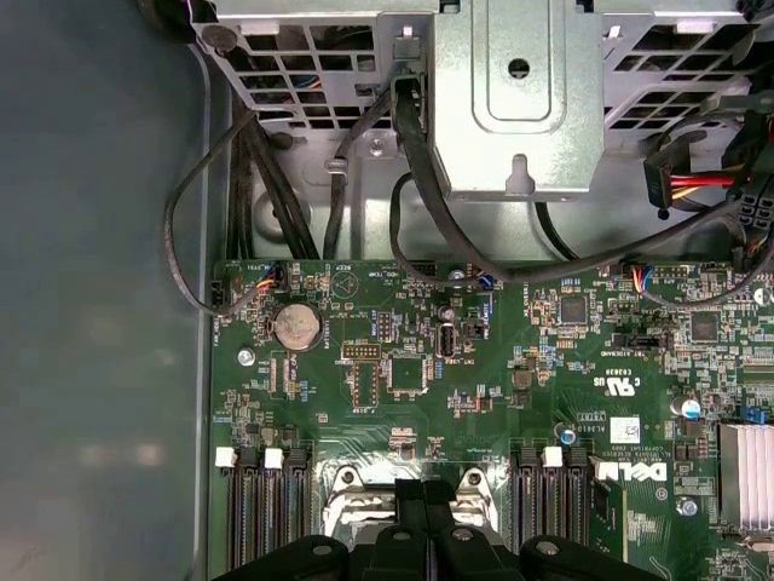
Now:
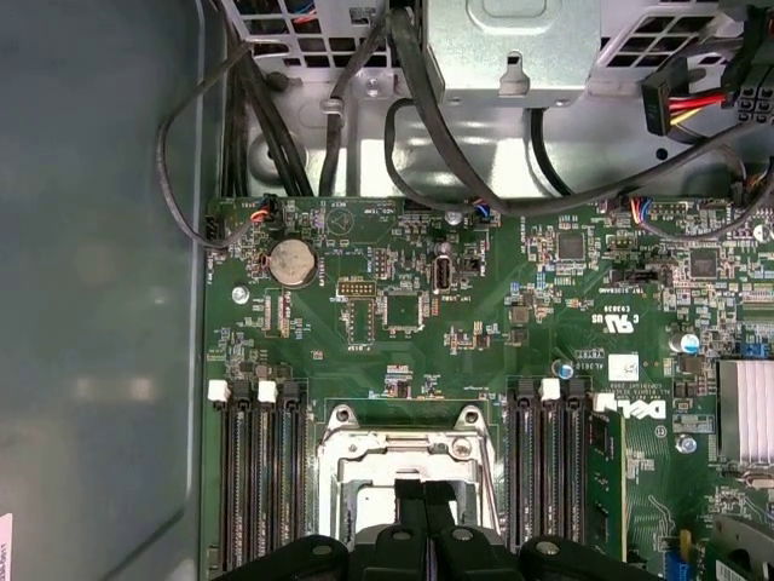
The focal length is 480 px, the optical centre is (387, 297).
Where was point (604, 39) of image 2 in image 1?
[606, 108]
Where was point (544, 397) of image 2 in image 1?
[547, 464]
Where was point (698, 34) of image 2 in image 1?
[699, 105]
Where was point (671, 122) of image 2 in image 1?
[673, 197]
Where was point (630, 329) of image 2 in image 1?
[632, 392]
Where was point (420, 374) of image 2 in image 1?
[424, 437]
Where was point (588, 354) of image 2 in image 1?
[590, 416]
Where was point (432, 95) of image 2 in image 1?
[437, 188]
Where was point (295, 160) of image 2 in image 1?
[300, 220]
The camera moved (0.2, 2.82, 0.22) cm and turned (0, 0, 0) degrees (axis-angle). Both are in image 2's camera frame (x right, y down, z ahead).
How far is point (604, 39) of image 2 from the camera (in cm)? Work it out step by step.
Same point in image 1: (606, 108)
Lens distortion: small
With the camera's turn undone = (606, 108) rotated by (0, 0, 0) degrees = (606, 108)
Parallax in y = 108 - 39 = 69 px
Pixels from centre = 108 - 297 = -189 px
Depth = (focal length · move down - pixels from centre · move ahead) / parallax = (480 · 2.82 - (-189) · 0.22) / 69 = (1353.6 - (-41.58)) / 69 = 1395.18 / 69 = 20.2 cm
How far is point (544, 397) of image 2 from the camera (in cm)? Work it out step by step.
Same point in image 1: (547, 464)
Lens distortion: small
With the camera's turn undone = (547, 464) rotated by (0, 0, 0) degrees = (547, 464)
Parallax in y = 464 - 397 = 67 px
Pixels from centre = 464 - 297 = 167 px
Depth = (focal length · move down - pixels from centre · move ahead) / parallax = (480 · 2.82 - 167 · 0.22) / 67 = (1353.6 - 36.74) / 67 = 1316.86 / 67 = 19.7 cm
